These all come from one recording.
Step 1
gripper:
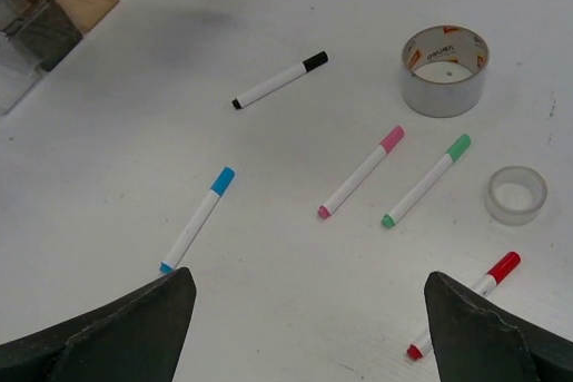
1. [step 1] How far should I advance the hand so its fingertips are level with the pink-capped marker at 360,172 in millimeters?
228
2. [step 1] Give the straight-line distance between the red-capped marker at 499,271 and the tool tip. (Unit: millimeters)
254
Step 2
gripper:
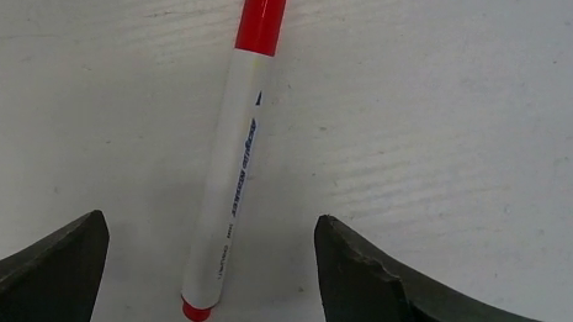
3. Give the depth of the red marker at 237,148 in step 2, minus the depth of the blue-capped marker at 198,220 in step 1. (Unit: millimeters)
-273
